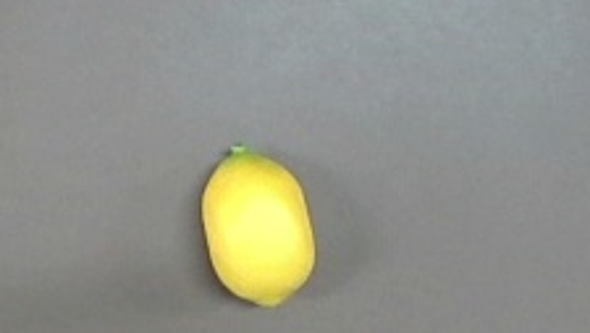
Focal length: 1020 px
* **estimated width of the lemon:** 0.059 meters
